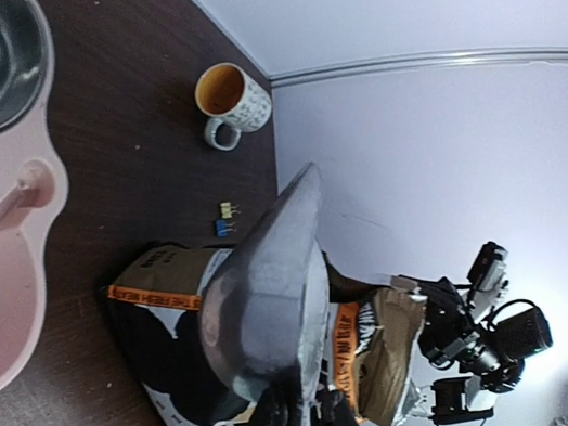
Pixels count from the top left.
Depth order question: does pixel 403,263 come after pixel 482,1 going away from the camera?
1. Yes
2. No
Answer:
1
Camera-wise, pixel 163,164 or pixel 222,72, which is closer?
1. pixel 222,72
2. pixel 163,164
Answer:
2
For my depth test, please say which of pixel 495,189 and pixel 338,107 is the farther object.
1. pixel 495,189
2. pixel 338,107
Answer:
2
